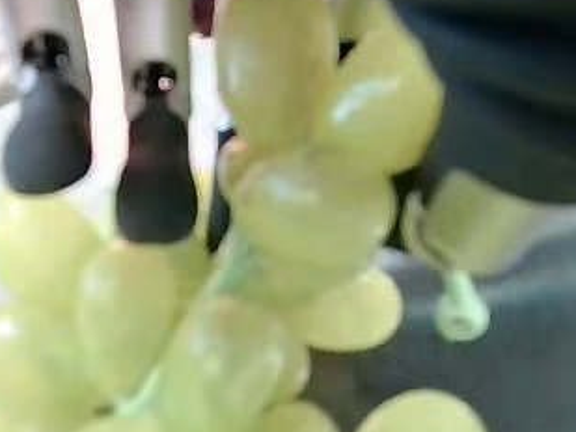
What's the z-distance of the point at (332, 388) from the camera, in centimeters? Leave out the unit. 15
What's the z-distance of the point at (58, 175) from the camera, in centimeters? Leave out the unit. 10
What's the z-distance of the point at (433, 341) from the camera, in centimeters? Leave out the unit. 16
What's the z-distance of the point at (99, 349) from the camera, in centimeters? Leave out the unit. 10
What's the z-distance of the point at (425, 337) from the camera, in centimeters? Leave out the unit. 16
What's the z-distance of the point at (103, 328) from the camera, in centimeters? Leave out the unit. 10
